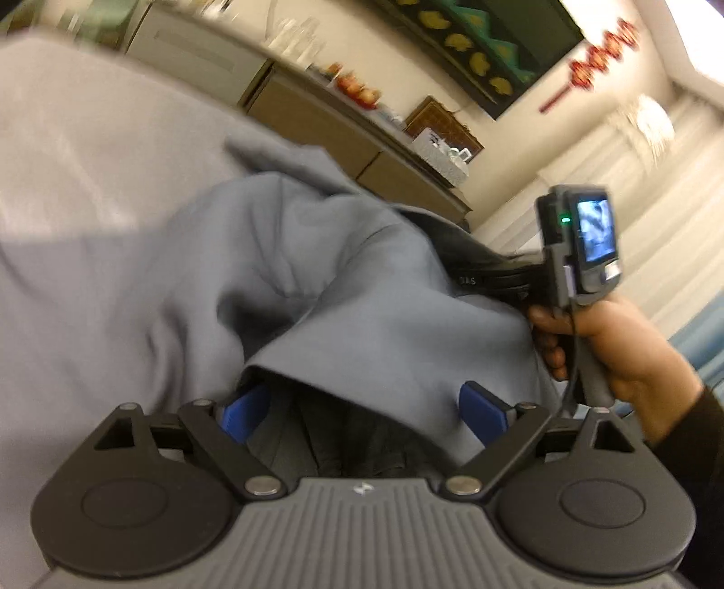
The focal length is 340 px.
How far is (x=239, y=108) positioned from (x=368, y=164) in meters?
0.612

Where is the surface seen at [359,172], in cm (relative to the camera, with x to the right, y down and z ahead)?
(-2.9, -60.9, 141.8)

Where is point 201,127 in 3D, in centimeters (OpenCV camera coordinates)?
(-21.1, -23.5, 35.2)

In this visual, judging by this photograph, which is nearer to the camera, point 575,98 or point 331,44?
point 331,44

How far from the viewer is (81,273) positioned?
16.1 centimetres

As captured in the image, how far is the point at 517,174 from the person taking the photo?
1.922 m

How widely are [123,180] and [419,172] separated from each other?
1.399m

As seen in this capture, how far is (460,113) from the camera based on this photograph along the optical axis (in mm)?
1606

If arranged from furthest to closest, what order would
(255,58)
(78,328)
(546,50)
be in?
(546,50) > (255,58) > (78,328)

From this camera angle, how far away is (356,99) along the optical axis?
1266mm

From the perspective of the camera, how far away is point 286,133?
122.9 cm

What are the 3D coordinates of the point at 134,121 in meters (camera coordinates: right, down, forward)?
(-0.261, -0.212, 0.270)

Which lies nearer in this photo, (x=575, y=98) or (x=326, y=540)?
(x=326, y=540)

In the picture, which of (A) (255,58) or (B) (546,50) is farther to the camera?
(B) (546,50)

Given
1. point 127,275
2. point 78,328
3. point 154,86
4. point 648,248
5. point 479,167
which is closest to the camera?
point 78,328

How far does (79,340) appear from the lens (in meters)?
0.137

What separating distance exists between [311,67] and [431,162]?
27.43 inches

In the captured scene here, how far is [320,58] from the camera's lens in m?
1.302

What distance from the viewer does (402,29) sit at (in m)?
1.159

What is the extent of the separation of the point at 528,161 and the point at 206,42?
1920 millimetres

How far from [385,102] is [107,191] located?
168.3 cm

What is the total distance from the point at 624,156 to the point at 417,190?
124.8cm

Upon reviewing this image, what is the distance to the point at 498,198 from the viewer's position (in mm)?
2059
